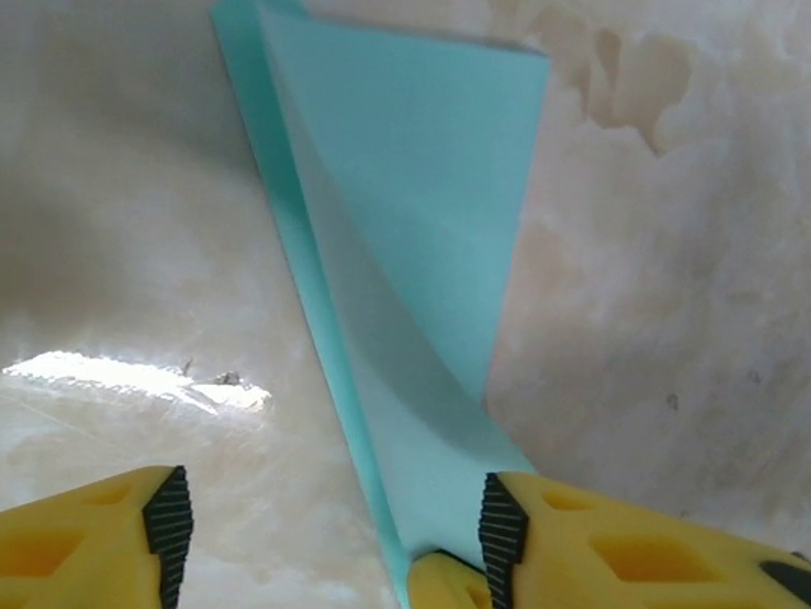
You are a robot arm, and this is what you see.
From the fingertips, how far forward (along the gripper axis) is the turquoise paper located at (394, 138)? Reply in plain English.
Counting only the direction the gripper points, the turquoise paper located at (394, 138) is ahead of the jaw tips by 5.9 cm.
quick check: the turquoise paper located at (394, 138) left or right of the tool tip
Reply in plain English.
Compared with the jaws, the turquoise paper located at (394, 138) is off to the right.
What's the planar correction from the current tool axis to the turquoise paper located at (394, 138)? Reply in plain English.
In gripper coordinates, pointing the fingers straight at the turquoise paper located at (394, 138) calls for a shift of 1.2 cm to the right and 4.3 cm up.
